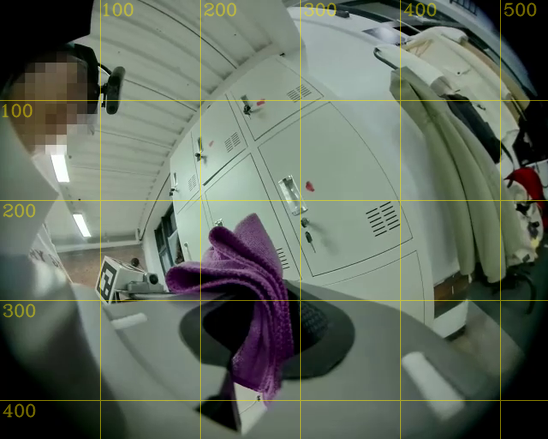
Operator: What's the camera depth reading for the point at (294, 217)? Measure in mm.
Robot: 343 millimeters from the camera.
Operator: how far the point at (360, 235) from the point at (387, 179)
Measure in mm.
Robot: Close to 148 millimeters.
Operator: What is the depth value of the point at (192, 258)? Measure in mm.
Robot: Roughly 573 millimeters from the viewpoint.
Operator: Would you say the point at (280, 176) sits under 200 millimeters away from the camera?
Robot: no
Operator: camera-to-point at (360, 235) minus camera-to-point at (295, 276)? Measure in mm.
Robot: Looks like -70 millimeters.
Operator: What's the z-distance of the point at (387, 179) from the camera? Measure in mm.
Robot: About 237 millimeters from the camera.
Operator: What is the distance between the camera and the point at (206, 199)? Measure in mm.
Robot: Approximately 512 millimeters.
